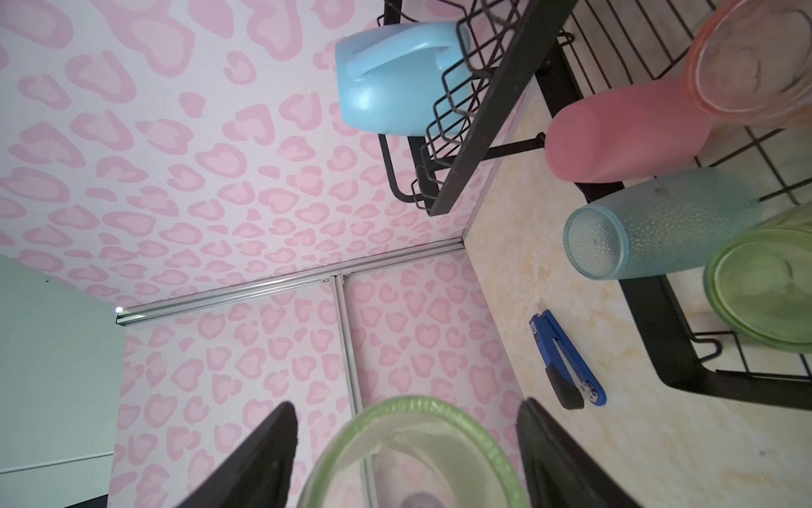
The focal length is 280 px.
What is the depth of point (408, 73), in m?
0.212
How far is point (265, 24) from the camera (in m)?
0.331
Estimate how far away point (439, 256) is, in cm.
90.2
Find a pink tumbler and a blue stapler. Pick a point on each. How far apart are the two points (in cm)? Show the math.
Pink tumbler: pixel (635, 131), depth ≈ 21.2 cm
Blue stapler: pixel (545, 329), depth ≈ 49.7 cm
Gap in the image plane ≈ 22.0 cm
Depth gap = 49.7 − 21.2 = 28.5 cm
Distance = √(gap in the image plane² + depth gap²) = √(22.0² + 28.5²) = 36.0 cm
